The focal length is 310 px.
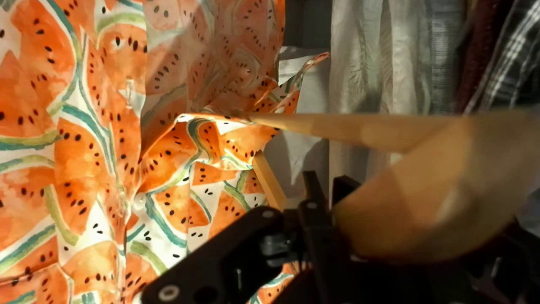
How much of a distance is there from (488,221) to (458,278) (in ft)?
0.091

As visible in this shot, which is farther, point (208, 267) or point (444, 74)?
point (444, 74)

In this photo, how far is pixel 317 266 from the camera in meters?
0.083

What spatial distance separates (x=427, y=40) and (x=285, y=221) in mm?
214

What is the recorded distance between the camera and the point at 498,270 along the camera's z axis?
101 mm

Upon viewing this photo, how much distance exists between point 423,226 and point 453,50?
20.3 cm

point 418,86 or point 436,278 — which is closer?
point 436,278

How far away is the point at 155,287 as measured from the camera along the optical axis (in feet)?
0.274

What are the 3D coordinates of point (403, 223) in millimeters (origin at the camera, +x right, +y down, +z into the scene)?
(43, 22, 101)

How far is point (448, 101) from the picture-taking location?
0.829ft

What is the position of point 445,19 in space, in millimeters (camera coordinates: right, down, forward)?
(135, -105, 241)

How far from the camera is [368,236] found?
0.108m

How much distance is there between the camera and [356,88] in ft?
1.247

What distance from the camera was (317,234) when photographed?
0.098m

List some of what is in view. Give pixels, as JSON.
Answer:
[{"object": "bare wooden hanger", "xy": [422, 177]}, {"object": "orange watermelon shirt", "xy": [97, 127]}]

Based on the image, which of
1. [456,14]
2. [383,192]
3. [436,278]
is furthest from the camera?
[456,14]

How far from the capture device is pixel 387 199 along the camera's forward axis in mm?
106
